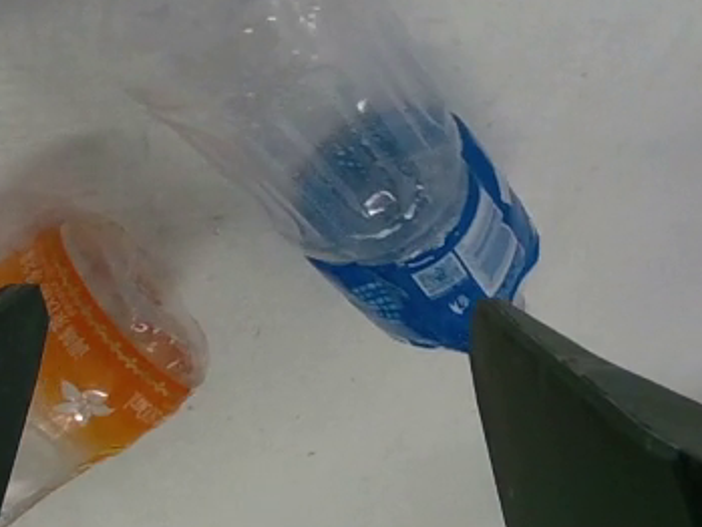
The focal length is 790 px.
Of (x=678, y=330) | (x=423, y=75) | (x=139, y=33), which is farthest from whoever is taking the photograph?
(x=678, y=330)

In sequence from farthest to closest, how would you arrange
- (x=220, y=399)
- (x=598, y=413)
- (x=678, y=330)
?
(x=678, y=330), (x=220, y=399), (x=598, y=413)

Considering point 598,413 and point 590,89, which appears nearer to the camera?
point 598,413

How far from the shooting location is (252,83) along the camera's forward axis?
9.54 inches

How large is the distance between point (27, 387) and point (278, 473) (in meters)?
0.228

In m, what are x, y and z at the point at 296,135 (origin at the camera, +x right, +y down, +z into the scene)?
(-0.018, -0.042, 0.261)

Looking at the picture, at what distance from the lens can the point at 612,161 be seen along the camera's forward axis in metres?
0.343

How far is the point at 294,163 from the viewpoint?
10.50 inches

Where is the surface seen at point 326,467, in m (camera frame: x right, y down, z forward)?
(-0.012, 0.093, 0.368)

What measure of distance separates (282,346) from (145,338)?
0.113 meters

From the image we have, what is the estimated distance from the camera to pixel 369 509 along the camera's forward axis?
403 mm

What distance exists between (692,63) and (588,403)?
0.281m

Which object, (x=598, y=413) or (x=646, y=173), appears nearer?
(x=598, y=413)

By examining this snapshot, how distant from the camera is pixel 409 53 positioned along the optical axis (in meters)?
0.264

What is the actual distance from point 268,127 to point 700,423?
0.187m

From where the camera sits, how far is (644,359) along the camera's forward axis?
44.6cm

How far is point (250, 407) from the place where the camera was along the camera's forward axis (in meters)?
0.323

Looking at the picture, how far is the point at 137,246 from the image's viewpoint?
0.255 metres

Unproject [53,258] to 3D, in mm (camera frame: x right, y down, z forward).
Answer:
(-77, -1, 200)

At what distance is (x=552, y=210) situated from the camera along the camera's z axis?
342 mm

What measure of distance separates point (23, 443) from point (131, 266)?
0.071 meters

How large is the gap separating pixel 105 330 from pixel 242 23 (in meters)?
0.099

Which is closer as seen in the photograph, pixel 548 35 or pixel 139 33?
pixel 139 33
